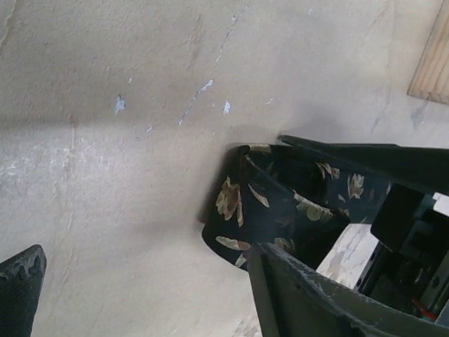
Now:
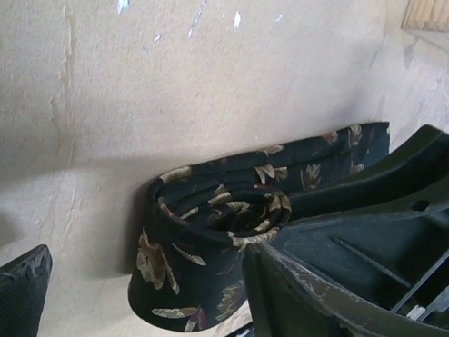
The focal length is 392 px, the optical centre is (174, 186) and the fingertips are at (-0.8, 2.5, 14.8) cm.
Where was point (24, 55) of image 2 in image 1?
[34, 153]
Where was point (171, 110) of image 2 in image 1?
[161, 184]
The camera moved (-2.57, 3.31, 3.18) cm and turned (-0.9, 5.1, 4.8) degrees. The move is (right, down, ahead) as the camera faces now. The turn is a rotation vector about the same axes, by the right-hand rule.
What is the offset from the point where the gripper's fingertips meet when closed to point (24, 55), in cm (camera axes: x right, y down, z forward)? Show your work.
In image 1: (34, 153)
Lens distortion: small
With the camera's turn undone = (34, 153) rotated by (0.9, -5.1, -4.8) degrees = (-10, 159)
Disparity in y = 159 − 55 = 104 px
Pixels from centre = 159 − 186 = -27 px
Depth = (focal length × move down − pixels from centre × move ahead) / disparity = (392 × 3.31 − (-27) × 3.18) / 104 = (1297.52 − (-85.86)) / 104 = 1383.38 / 104 = 13.3 cm
Right of the camera = (x − centre x) × depth / focal length = (24 − 174) × 13.3 / 392 = -5.1 cm
Down from the camera = (y − centre y) × depth / focal length = (55 − 186) × 13.3 / 392 = -4.4 cm
From the fingertips = (right, down, depth) − fingertips = (-5.1, -4.4, 13.3) − (-0.8, 2.5, 14.8) = (-4.3, -6.9, -1.5) cm
Is that point where the fingertips would close? no
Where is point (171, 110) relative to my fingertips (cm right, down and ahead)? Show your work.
In image 1: (161, 184)
Lens distortion: small
With the camera's turn undone = (161, 184) rotated by (0.9, -5.1, -4.8) degrees = (126, 180)
Disparity in y = 180 − 110 = 70 px
Pixels from centre = 180 − 186 = -6 px
Depth = (focal length × move down − pixels from centre × move ahead) / disparity = (392 × 3.31 − (-6) × 3.18) / 70 = (1297.52 − (-19.08)) / 70 = 1316.6 / 70 = 18.8 cm
Right of the camera = (x − centre x) × depth / focal length = (171 − 174) × 18.8 / 392 = -0.1 cm
Down from the camera = (y − centre y) × depth / focal length = (110 − 186) × 18.8 / 392 = -3.6 cm
From the fingertips = (right, down, depth) − fingertips = (-0.1, -3.6, 18.8) − (-0.8, 2.5, 14.8) = (0.7, -6.1, 4.0) cm
Is that point where the fingertips would close? no
